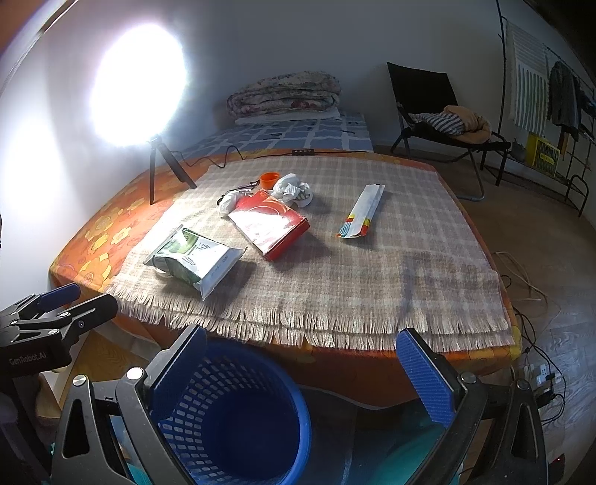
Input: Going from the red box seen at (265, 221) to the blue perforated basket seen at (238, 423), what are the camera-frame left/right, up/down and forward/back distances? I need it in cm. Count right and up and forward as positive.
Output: (-7.4, -39.0, 3.6)
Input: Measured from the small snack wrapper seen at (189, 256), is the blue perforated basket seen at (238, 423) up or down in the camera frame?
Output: down
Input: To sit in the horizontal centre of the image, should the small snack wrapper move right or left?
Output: right
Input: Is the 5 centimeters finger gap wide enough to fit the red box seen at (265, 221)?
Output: no
